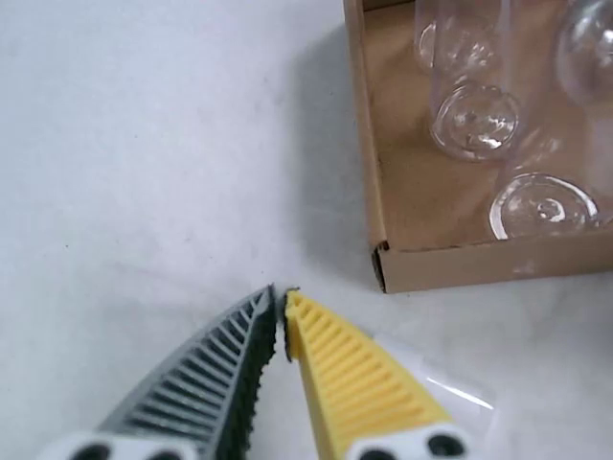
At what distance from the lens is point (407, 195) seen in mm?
181

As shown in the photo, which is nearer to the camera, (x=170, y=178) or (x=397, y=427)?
(x=397, y=427)

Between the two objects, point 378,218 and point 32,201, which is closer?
point 378,218

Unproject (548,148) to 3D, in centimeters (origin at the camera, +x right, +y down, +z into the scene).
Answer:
(9.8, -3.4, 17.5)

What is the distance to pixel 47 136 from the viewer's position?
246 millimetres

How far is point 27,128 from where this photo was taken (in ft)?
0.830

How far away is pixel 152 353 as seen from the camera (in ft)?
0.589

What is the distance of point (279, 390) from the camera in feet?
0.532

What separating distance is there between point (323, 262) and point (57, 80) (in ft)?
0.687

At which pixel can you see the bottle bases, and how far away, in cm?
(474, 119), 18.6 cm

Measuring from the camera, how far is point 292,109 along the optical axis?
0.215 m

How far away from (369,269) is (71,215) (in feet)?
0.501

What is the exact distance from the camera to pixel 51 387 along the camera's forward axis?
0.183 metres

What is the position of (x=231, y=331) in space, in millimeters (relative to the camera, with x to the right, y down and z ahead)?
(-20, 26, 115)

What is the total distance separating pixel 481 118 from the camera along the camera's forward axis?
186 mm

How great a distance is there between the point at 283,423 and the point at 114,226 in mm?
123
